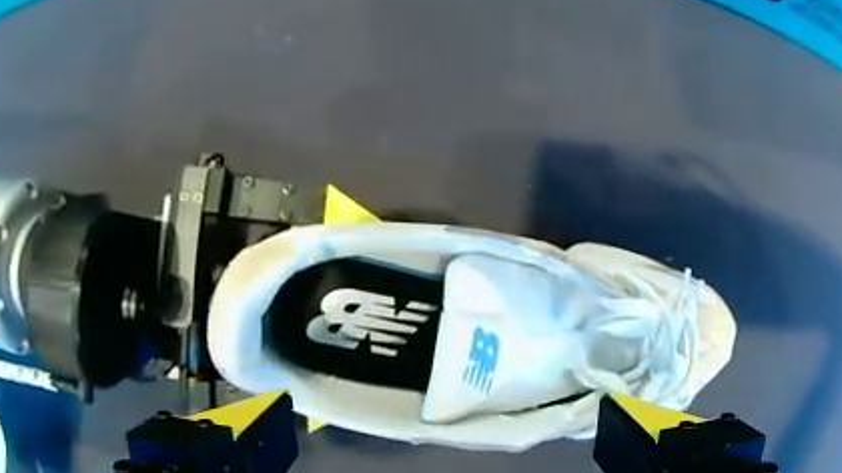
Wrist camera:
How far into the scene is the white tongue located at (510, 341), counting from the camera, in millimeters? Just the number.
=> 155
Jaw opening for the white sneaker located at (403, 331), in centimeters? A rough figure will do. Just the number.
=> 8
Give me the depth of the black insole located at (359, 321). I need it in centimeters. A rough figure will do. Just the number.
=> 20
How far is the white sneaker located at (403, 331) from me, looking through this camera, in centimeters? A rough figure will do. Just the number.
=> 20
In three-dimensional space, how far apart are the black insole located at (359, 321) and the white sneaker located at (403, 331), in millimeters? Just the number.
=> 22
